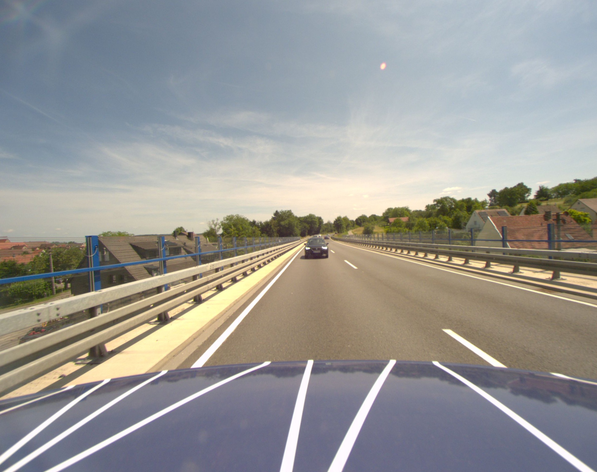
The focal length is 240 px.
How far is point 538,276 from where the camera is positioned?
24.9ft

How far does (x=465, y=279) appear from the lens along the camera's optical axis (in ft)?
27.4

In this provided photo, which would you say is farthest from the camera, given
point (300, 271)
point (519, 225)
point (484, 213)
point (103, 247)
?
point (484, 213)

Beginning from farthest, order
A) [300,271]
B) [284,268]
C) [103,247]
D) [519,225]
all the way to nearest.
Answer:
[519,225], [103,247], [284,268], [300,271]

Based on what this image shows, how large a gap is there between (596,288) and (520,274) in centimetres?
205

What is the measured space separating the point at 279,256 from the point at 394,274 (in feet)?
37.9

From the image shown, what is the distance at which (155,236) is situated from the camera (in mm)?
39801

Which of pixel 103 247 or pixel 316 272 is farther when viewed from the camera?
pixel 103 247

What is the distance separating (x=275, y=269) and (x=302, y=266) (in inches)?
83.2

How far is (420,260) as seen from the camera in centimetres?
1389

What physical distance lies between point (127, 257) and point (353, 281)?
3329 cm

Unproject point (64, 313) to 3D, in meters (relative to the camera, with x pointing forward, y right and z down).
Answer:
(2.92, -2.66, 0.88)

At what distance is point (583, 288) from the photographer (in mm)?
5849

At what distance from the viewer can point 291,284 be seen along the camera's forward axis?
28.6ft

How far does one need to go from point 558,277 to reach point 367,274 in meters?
5.92

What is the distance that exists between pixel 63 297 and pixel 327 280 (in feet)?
200

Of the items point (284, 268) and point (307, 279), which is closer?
point (307, 279)

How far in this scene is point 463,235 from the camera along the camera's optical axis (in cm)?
6514

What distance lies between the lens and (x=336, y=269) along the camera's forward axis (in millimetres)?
12224

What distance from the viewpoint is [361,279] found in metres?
9.28

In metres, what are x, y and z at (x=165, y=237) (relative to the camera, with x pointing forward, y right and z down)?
(41.57, -21.82, 0.25)

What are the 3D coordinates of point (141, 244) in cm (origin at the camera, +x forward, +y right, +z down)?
(3544, -2187, 118)

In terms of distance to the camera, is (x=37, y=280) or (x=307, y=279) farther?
(x=37, y=280)
